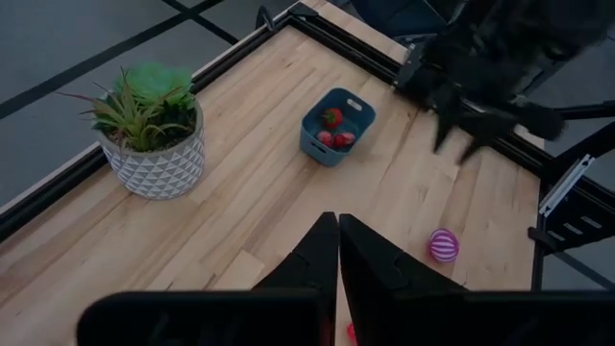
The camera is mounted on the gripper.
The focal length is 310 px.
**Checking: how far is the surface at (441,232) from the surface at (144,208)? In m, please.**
about 0.482 m

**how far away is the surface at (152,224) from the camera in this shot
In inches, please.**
about 17.8 in

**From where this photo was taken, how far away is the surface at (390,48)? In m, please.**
about 0.857 m

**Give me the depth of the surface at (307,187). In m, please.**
about 0.556 m

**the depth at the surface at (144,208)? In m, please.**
about 0.461 m

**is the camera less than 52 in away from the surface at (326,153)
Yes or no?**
yes

